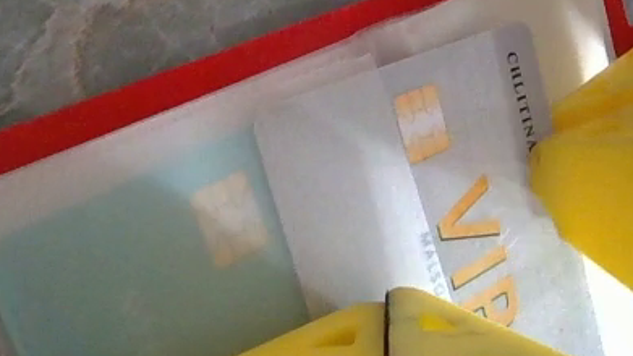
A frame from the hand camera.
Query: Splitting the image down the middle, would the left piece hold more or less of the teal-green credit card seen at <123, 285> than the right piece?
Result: more
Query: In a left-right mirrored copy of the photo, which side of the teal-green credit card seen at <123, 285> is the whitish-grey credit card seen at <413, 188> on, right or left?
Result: left
